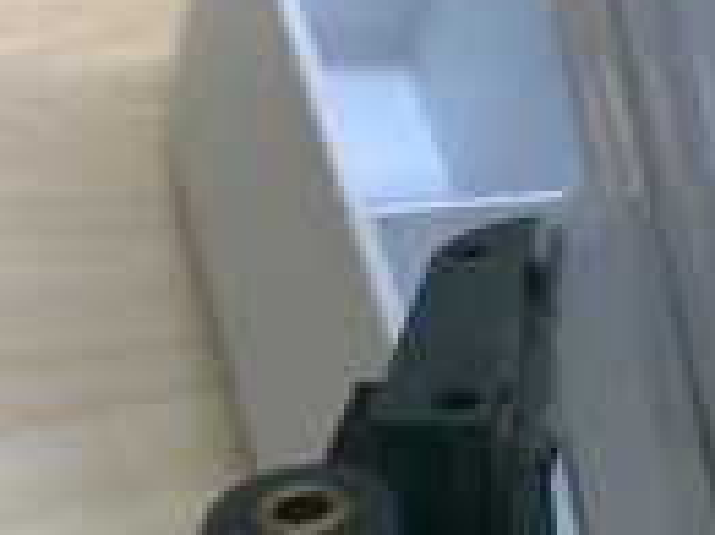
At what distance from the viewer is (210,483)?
208mm

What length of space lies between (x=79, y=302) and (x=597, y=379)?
0.137m

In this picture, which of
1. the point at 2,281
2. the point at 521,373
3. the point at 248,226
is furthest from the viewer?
the point at 2,281

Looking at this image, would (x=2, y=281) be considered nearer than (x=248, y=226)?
No

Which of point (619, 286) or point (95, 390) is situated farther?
point (95, 390)

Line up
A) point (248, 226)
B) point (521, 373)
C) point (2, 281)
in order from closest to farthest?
1. point (521, 373)
2. point (248, 226)
3. point (2, 281)

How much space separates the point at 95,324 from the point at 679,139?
13.7cm

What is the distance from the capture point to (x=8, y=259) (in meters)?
0.216

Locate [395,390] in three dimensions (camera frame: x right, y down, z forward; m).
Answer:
(0.003, 0.008, 0.079)

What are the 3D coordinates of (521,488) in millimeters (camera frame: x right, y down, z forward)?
(11, 15, 80)

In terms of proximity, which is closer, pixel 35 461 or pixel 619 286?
pixel 619 286

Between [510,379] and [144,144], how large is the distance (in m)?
0.164

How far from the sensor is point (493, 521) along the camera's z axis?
7.5 centimetres

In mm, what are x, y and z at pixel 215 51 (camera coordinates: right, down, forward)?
(-21, -34, 193)

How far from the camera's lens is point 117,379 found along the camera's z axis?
8.34 inches

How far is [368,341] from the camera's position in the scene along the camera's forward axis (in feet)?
0.474

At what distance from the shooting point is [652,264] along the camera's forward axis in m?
0.095

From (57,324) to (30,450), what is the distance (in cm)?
2.2

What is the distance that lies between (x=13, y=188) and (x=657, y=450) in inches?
6.13

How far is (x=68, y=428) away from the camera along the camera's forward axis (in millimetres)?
205

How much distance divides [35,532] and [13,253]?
48mm

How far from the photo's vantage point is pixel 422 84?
0.254 metres

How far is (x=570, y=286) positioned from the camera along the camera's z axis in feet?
0.327
